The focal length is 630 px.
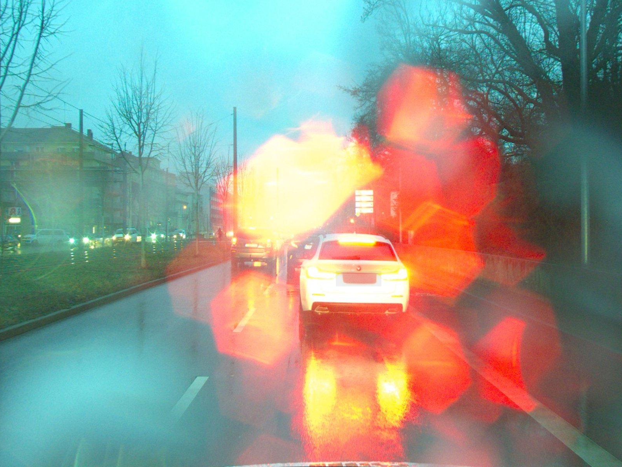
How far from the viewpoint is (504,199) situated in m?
19.4

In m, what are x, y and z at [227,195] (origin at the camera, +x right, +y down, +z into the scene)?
(-5.48, -2.35, 41.41)

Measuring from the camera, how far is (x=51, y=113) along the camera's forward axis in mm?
11620

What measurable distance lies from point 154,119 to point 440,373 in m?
15.4

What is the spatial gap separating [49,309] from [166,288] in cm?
575

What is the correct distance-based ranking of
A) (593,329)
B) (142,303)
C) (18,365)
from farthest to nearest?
(142,303) > (593,329) > (18,365)

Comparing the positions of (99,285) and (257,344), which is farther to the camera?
(99,285)

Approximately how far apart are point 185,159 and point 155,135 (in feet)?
34.9

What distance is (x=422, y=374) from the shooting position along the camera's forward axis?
31.3ft

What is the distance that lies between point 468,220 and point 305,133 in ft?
136

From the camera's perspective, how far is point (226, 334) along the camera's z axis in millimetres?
9422

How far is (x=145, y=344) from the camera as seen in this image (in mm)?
8383

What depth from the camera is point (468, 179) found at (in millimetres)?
24638

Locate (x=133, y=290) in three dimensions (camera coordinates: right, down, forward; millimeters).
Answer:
(-4052, 1253, 14462)

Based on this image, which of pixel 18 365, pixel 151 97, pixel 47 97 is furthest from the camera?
pixel 151 97

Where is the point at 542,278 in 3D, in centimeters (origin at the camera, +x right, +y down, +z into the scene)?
(493, 92, 1324)

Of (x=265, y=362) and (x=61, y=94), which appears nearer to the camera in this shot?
(x=265, y=362)

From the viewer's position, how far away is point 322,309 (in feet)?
31.9

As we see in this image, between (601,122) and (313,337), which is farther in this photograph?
(601,122)

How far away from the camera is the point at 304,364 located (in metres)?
9.61

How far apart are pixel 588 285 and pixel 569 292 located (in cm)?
82

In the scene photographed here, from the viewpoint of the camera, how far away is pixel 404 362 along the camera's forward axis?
9613mm

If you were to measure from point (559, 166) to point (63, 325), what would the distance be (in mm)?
14244
